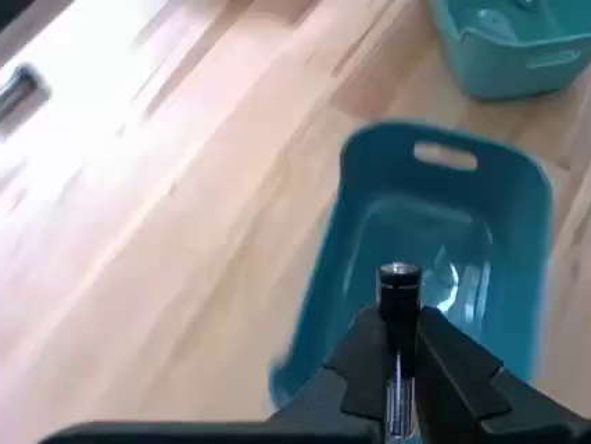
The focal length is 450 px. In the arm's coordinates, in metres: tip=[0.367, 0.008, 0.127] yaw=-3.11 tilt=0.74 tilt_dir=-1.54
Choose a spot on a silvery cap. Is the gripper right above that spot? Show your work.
Silvery cap: at (398, 322)
Where the gripper would land: (403, 332)
Offset right in the picture: about -0.002 m
Offset up in the picture: about -0.001 m
Picture right, in the arm's axes = (cos(yaw), sin(yaw)) = (cos(-3.11), sin(-3.11)) = (-1.000, -0.032)
Picture up, in the arm's axes = (-sin(yaw), cos(yaw)) = (0.032, -1.000)
Move = offset right * picture right + offset up * picture up = -0.002 * (-1.000, -0.032) + (-0.001) * (0.032, -1.000) = (0.002, 0.001) m
New position = tip + move = (0.367, 0.008) + (0.002, 0.001) = (0.369, 0.009) m
Distance to move = sqrt(0.002^2 + 0.001^2) = 0.002 m
Lined up (within 0.02 m)? 0.002 < 0.02, so yes
